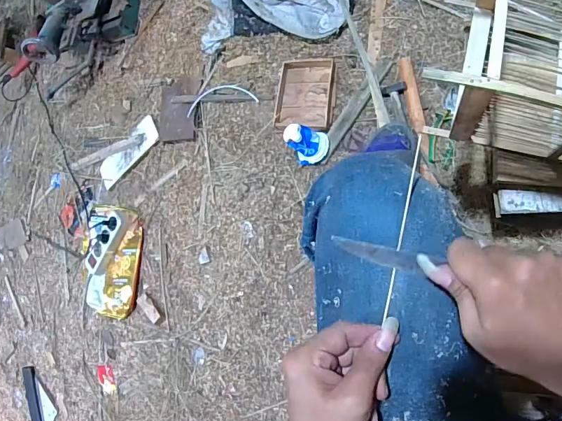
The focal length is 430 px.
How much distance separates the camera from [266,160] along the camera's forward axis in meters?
0.94

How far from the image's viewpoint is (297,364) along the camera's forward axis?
0.30 m

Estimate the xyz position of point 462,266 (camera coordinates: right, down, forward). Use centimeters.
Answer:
(12.5, 3.8, 27.9)

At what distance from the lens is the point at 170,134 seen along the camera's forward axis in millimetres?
1018

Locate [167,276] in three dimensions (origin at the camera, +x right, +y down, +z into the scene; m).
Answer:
(-0.280, 0.151, 1.020)

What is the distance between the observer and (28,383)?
1.24m

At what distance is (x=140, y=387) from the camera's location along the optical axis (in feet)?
3.36

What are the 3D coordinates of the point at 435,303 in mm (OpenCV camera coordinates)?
(121, 73, 320)

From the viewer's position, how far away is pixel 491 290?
25.3cm

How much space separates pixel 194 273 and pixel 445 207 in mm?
754

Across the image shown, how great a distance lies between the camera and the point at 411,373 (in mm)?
323

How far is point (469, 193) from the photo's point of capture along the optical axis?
0.74m

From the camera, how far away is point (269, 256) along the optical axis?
0.91m
